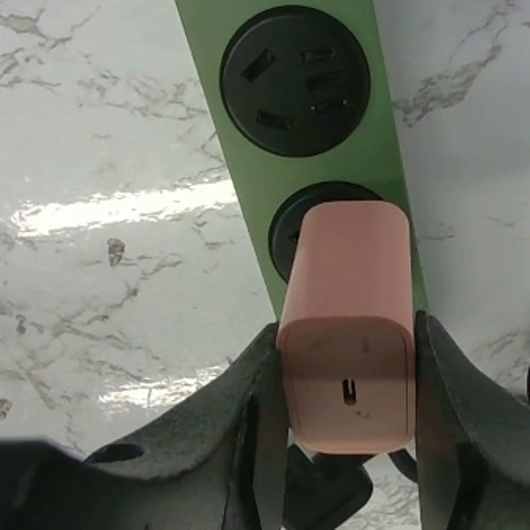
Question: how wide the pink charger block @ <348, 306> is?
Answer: 2.6cm

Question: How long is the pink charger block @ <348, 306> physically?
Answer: 5.8cm

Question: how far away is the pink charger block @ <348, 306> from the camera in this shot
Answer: 12.2cm

